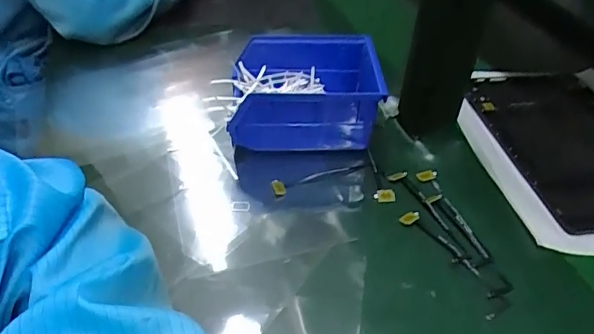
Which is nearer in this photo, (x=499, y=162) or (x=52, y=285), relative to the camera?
(x=52, y=285)

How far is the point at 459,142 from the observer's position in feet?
1.49

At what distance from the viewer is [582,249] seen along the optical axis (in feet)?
1.26

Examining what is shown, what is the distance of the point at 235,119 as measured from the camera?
42.0 cm

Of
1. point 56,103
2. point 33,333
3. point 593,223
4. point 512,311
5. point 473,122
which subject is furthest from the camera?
point 56,103

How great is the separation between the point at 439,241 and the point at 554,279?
0.278 ft

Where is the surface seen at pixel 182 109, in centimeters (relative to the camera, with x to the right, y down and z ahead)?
(-20.6, -10.4, 87.6)

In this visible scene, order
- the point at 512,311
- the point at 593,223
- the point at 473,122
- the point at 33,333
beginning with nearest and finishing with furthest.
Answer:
the point at 33,333 → the point at 512,311 → the point at 593,223 → the point at 473,122

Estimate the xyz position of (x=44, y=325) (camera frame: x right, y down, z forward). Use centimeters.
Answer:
(-11.8, 7.3, 22.6)

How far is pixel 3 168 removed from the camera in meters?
0.28

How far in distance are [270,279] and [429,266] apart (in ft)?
0.39

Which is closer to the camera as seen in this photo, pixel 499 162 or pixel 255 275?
pixel 255 275

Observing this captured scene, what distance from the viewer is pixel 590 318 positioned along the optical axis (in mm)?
339

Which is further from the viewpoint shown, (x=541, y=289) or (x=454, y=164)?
(x=454, y=164)

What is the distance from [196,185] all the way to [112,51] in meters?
0.48

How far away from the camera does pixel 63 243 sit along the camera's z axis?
0.26 m

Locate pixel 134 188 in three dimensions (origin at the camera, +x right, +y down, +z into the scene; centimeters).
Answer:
(-14.6, 2.0, 43.5)

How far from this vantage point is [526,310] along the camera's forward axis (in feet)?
1.11

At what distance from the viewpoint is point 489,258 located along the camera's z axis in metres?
0.37

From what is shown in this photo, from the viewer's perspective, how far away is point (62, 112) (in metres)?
0.69

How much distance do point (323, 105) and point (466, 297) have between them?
18.7cm

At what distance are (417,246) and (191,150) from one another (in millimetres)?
746

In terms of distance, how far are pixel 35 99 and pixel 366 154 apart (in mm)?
503
